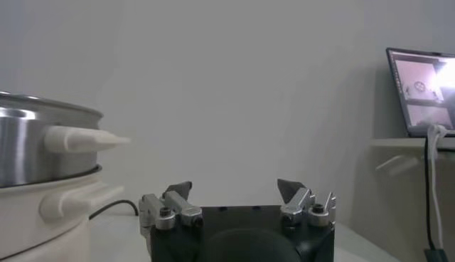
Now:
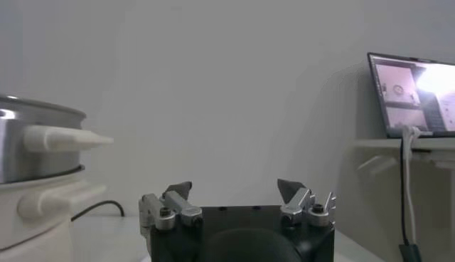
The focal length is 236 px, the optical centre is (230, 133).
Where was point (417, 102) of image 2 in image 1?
[440, 99]
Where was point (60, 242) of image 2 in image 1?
[79, 242]
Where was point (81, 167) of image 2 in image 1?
[98, 167]
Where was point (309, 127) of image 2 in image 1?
[325, 126]
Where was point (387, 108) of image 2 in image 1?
[408, 106]
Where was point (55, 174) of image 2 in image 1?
[74, 175]
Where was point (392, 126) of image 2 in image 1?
[413, 124]
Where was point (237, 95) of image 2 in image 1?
[251, 93]
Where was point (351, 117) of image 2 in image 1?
[369, 115]
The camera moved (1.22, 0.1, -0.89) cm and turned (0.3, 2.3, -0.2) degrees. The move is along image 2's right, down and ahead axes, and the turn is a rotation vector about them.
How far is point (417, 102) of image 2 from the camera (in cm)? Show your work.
In image 1: (440, 99)
Lens distortion: small
Corrected for the turn = (440, 99) rotated by (-0.3, -2.3, 0.2) degrees = (424, 102)
Disparity in x = 424 - 417 = 7 px, too small to triangulate
Depth by eye: about 65.9 cm
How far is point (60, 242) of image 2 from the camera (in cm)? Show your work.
In image 1: (79, 242)
Lens distortion: small
Corrected for the turn = (79, 242) rotated by (-0.3, -2.3, 0.2) degrees = (64, 246)
Disparity in x = 64 - 60 = 4 px, too small to triangulate
Depth by eye: about 28.5 cm
